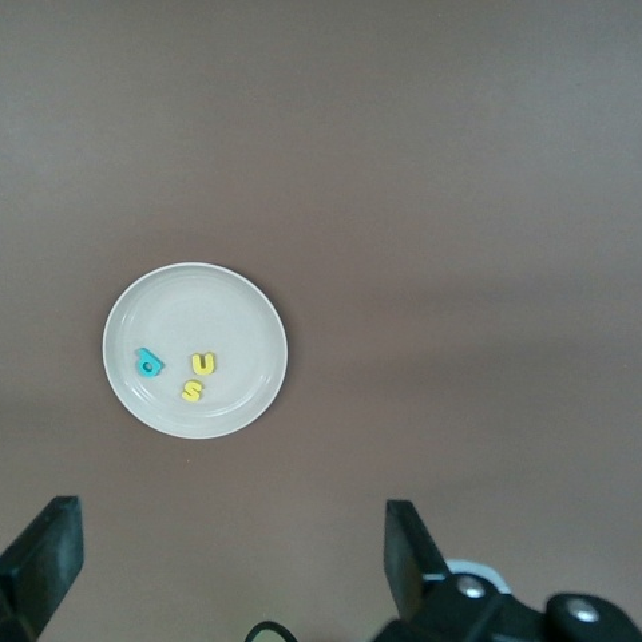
required lateral move for the plate at pixel (193, 337) = left
the plate at pixel (193, 337) forward separation from the gripper tips along the tool axis (inches) = 16.2
